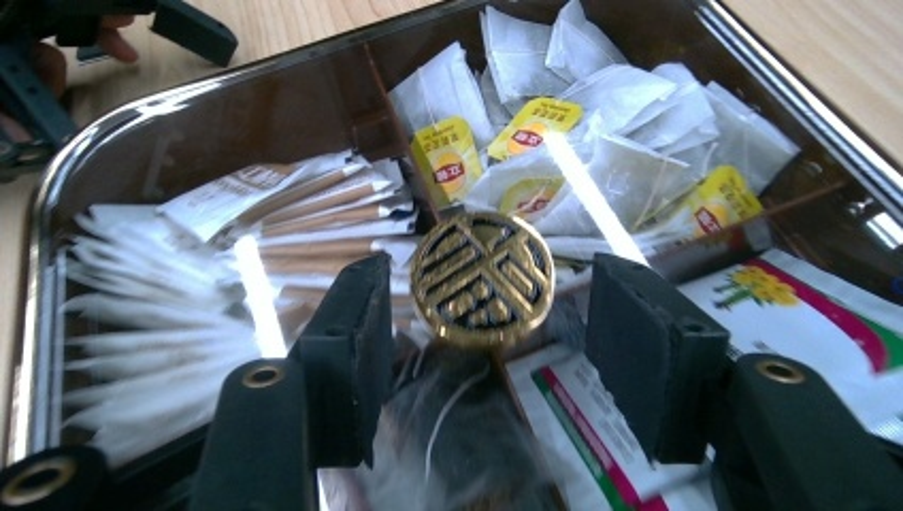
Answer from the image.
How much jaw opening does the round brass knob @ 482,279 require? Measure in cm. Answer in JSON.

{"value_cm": 3.3}

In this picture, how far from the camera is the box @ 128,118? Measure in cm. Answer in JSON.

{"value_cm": 17.0}

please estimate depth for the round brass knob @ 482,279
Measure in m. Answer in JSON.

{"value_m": 0.106}

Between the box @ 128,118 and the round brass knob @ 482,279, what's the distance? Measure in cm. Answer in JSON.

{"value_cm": 15.2}

